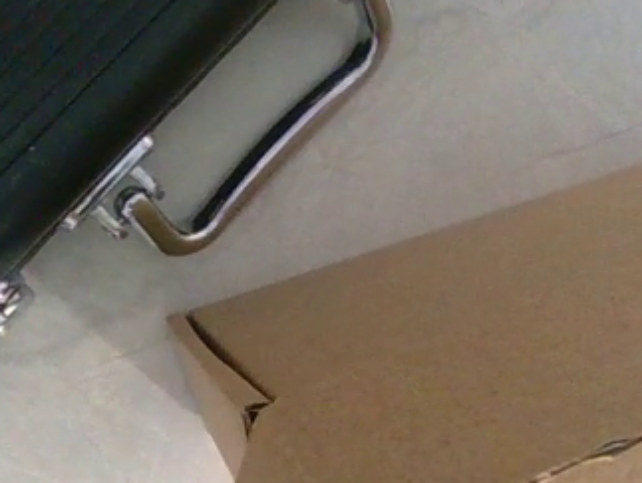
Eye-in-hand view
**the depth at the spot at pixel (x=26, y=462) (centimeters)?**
23.5 cm.

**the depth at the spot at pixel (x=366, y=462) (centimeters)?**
10.3 cm.

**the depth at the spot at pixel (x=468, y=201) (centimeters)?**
27.3 cm.

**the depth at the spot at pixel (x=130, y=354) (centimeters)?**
24.3 cm.

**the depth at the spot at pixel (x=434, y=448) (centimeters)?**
10.4 cm.

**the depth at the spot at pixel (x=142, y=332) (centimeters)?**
24.4 cm.

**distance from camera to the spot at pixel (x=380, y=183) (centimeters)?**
26.5 cm.

